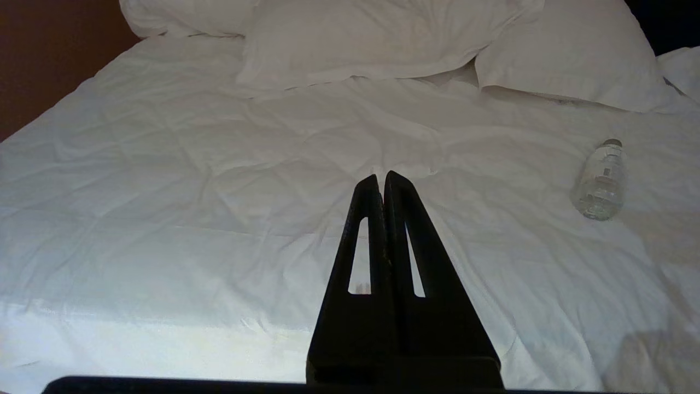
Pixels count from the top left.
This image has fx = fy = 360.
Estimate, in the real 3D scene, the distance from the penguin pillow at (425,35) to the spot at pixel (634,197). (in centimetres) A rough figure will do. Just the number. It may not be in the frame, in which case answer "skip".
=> skip
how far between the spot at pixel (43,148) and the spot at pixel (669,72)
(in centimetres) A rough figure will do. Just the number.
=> 144
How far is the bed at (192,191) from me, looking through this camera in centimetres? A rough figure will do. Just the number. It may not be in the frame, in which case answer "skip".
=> 64
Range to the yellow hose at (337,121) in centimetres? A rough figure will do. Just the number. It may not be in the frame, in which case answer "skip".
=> skip
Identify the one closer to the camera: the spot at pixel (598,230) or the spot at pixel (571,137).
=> spot at pixel (598,230)
